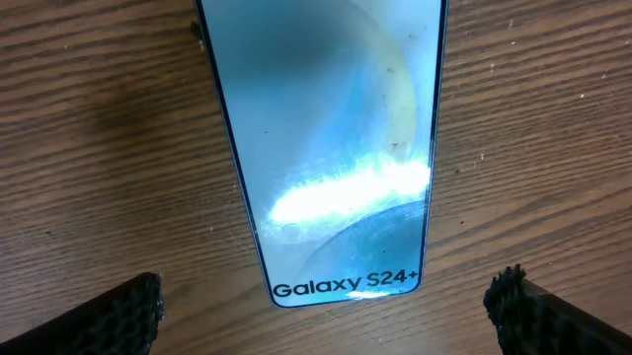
> how much to nudge the hand left or right for the phone at (331, 148)
0.6 cm right, approximately.
> how far ahead along the gripper direction is the phone at (331, 148)
It's 4.0 cm.
